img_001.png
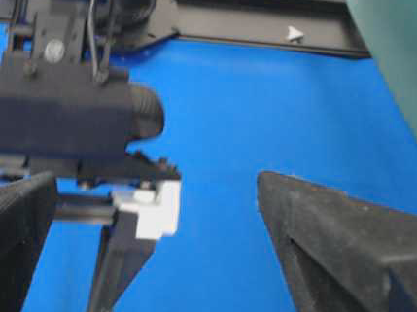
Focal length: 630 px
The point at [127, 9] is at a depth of 73 cm.
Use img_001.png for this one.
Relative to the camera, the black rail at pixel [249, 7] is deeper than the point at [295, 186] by 73 cm.
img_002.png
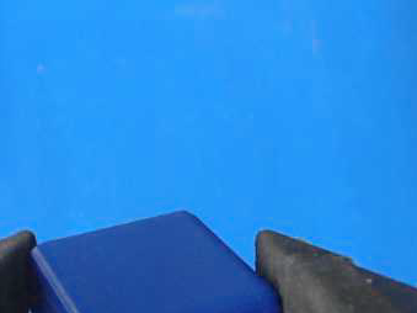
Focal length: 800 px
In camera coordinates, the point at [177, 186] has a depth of 42 cm.
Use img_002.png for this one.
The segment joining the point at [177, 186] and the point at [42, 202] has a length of 7 cm.
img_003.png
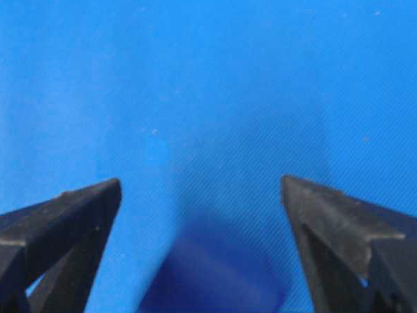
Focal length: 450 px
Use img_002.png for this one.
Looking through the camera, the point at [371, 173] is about 43 cm away.
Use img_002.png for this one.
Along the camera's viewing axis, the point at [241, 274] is 14 cm out.
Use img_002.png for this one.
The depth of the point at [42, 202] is 41 cm.
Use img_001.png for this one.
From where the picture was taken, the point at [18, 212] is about 12 cm away.
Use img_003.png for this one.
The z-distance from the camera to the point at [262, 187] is 19 cm.
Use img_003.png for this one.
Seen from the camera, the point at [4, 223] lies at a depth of 10 cm.
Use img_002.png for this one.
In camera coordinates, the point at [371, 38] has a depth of 46 cm.
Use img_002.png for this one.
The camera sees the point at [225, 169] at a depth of 42 cm.
